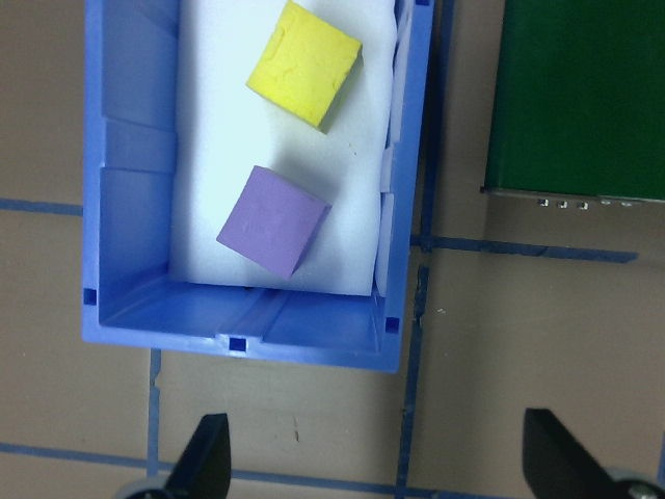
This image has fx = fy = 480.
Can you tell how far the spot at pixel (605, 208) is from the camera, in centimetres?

Close to 41.1 cm.

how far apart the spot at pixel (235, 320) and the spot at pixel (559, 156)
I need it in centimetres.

Roughly 25.9 cm in a straight line.

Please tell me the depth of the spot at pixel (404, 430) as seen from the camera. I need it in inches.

The spot at pixel (404, 430) sits about 17.7 in away.

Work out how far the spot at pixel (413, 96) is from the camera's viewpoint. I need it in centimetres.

It's 28.4 cm away.

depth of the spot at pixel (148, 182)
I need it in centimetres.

35.9 cm, roughly.

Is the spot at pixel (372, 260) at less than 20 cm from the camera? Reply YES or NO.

NO

